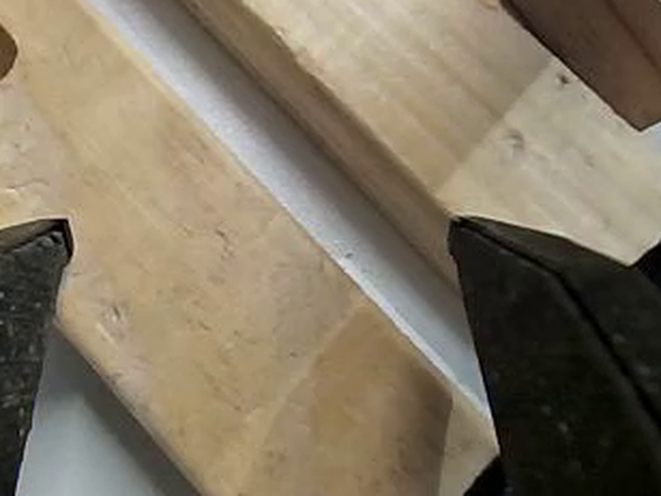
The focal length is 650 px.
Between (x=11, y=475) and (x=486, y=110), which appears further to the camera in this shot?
(x=486, y=110)

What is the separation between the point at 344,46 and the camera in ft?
0.366

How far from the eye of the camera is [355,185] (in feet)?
0.401

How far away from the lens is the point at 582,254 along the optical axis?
78 mm

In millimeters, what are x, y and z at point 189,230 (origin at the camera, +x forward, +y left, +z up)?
(103, 23, 3)

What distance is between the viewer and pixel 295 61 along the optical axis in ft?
0.363

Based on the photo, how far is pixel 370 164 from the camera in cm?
11.6

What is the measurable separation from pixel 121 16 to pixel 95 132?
0.032 m

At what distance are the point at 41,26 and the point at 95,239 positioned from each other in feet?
0.128

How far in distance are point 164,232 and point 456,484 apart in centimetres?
5.8

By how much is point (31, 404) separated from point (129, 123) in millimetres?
47

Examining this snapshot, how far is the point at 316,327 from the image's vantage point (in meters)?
0.104

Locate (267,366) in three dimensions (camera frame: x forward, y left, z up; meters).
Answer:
(0.101, 0.010, -0.018)

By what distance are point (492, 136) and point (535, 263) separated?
0.142 ft

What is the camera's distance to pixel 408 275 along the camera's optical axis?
123mm

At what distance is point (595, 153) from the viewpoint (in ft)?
0.384

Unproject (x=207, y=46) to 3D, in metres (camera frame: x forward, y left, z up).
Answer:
(0.123, 0.024, 0.040)

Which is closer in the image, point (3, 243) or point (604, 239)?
point (3, 243)

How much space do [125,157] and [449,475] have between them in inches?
2.76

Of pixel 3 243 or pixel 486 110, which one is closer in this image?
pixel 3 243

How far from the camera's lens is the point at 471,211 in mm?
111
